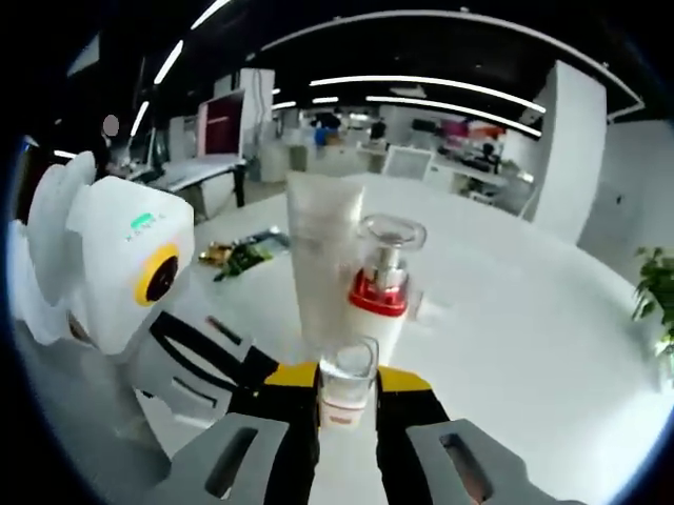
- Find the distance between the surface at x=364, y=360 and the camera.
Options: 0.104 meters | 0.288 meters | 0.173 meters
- 0.104 meters
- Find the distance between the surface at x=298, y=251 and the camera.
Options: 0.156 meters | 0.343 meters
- 0.156 meters
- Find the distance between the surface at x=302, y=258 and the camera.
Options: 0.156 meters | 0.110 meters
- 0.156 meters
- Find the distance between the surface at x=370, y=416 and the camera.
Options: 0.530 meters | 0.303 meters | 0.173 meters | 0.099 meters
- 0.173 meters
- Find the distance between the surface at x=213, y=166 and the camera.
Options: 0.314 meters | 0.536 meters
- 0.536 meters
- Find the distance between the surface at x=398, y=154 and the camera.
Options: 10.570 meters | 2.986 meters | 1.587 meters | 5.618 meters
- 1.587 meters
